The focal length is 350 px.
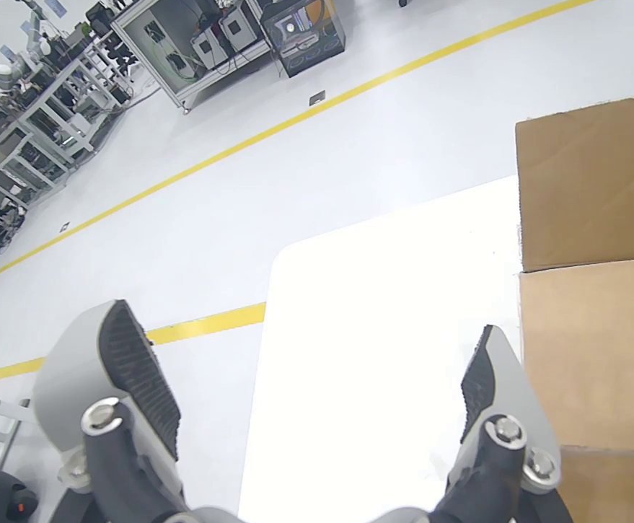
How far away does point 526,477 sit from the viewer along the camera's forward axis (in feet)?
0.241

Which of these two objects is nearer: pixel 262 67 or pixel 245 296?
pixel 245 296

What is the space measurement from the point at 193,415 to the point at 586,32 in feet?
7.878

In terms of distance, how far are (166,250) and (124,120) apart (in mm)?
3227

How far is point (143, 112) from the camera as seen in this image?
4231mm

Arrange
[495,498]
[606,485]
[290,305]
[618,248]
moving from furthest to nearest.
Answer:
[290,305] → [618,248] → [606,485] → [495,498]

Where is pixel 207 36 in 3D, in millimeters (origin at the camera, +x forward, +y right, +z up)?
(3033, -909, 1857)

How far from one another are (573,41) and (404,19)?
1191mm

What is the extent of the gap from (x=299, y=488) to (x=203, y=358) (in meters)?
1.175

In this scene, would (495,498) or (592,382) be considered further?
(592,382)

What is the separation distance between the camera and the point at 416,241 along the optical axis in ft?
1.887

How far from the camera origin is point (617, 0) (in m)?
1.638

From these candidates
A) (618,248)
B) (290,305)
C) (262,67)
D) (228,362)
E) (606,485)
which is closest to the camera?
(606,485)

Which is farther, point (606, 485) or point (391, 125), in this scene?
point (391, 125)

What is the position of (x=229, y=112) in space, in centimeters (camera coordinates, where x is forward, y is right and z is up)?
(293.9, -70.7, 119.5)

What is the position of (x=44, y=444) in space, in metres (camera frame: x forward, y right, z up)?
(1.621, -1.445, -0.951)

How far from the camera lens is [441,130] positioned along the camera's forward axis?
165.4cm

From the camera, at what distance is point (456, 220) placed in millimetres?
563

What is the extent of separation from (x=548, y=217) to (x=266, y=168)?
6.607 feet

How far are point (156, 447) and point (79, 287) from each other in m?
2.901

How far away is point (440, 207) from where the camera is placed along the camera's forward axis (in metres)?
0.596

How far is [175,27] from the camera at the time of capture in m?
3.082

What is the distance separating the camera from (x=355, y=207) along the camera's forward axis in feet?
5.273
